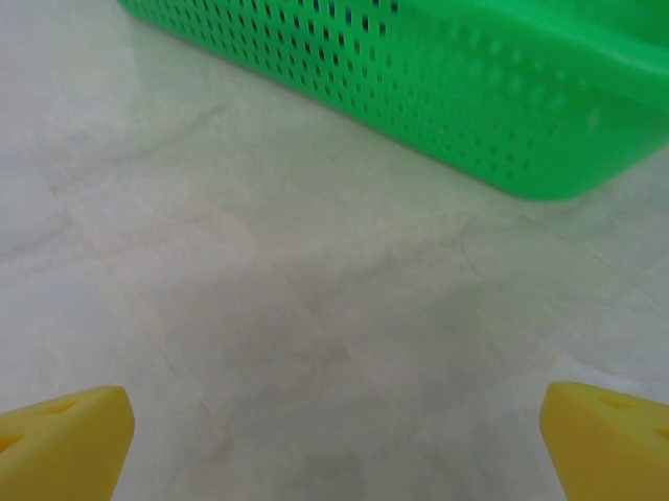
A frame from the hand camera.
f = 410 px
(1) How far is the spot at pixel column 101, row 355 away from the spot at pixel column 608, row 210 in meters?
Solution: 0.234 meters
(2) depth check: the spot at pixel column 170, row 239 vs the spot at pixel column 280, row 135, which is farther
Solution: the spot at pixel column 280, row 135
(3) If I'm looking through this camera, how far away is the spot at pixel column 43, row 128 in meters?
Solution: 0.212 meters
